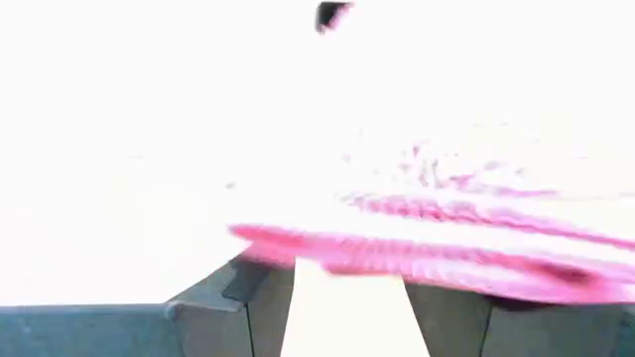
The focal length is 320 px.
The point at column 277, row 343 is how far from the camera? 3.1 in
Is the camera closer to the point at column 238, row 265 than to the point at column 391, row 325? Yes
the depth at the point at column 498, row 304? 2.2 in
